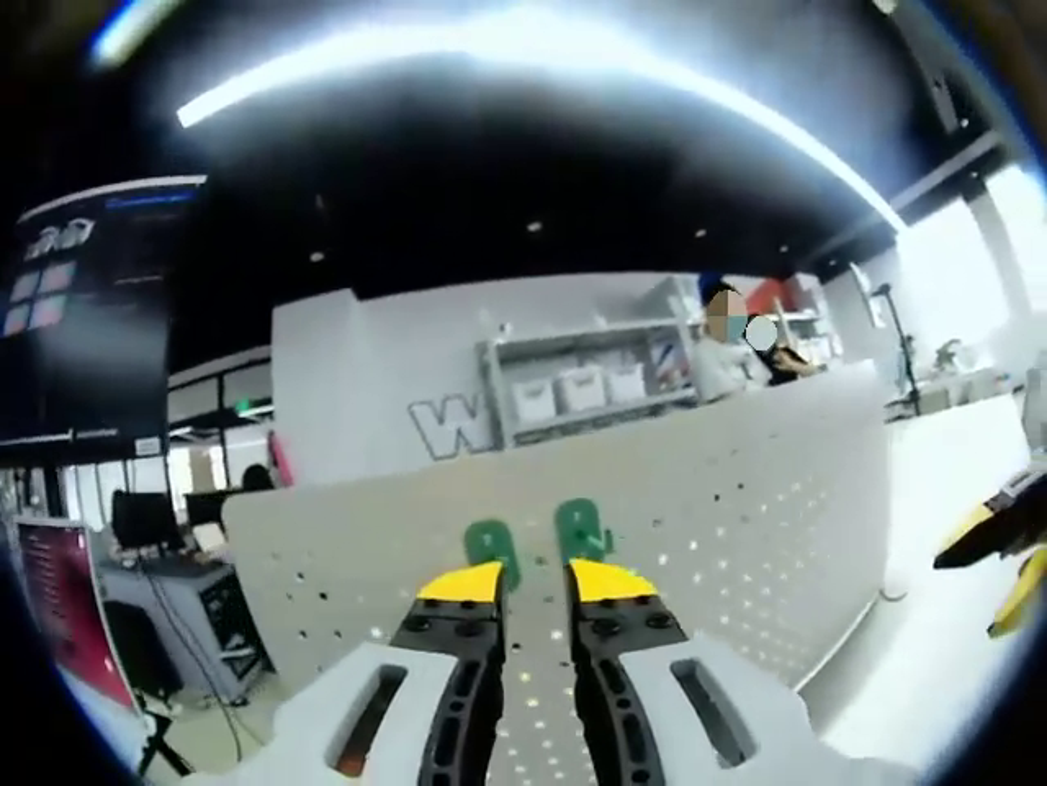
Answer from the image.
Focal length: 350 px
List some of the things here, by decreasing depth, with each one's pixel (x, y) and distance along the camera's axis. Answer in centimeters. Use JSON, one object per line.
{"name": "grey metal shelf", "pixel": [614, 334], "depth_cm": 254.8}
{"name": "grey metal shelf", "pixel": [620, 411], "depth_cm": 242.1}
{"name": "white storage bin", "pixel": [625, 383], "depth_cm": 230.1}
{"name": "white storage bin", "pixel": [579, 388], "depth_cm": 218.0}
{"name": "white storage bin", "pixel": [534, 400], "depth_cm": 214.2}
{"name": "beige pegboard panel", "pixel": [761, 518], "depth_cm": 21.7}

